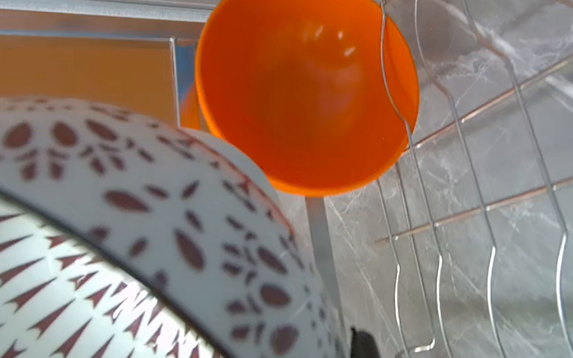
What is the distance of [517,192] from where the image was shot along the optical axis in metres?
0.228

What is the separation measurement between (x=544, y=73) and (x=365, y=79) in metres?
0.089

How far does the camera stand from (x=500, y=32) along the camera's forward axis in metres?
0.223

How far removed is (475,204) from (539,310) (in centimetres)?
5.8

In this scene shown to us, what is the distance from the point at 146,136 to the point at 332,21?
0.605 ft

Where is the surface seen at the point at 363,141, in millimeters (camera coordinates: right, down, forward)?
(40, -19, 228)

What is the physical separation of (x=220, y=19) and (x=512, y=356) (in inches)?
8.76

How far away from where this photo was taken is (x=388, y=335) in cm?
35.2

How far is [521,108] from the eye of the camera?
0.216 meters

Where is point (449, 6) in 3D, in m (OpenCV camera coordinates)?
(0.099, -0.098, 0.255)

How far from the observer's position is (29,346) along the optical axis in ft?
0.452

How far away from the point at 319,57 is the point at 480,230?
0.129 metres

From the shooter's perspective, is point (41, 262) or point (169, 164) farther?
point (41, 262)

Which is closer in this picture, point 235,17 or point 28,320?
point 28,320

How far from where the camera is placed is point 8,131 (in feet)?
0.230

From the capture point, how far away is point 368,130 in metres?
0.230

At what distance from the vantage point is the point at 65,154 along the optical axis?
0.228 ft

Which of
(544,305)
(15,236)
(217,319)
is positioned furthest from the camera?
(544,305)

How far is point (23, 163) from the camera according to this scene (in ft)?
0.216

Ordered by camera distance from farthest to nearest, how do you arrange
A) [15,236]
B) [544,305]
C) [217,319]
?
[544,305] → [15,236] → [217,319]

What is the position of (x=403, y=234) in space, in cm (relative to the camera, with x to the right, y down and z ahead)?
(8.3, 3.4, 32.0)

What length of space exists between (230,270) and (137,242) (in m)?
0.014

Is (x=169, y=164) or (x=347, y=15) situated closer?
(x=169, y=164)
